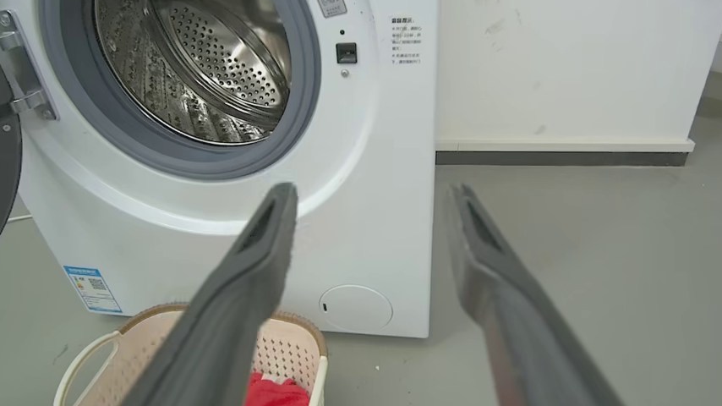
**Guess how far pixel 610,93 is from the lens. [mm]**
The camera is separated from pixel 610,93 by 999 mm.

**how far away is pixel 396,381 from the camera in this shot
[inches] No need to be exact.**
Relative to the camera, pixel 396,381 sits at a depth of 26 in.

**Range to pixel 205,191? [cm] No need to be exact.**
From the viewpoint of this photo, pixel 205,191 is 58 cm away.

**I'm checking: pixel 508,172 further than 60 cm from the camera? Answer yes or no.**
Yes

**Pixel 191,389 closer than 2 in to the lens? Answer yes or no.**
No

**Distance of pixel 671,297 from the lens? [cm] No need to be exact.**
Pixel 671,297 appears at a camera distance of 75 cm.

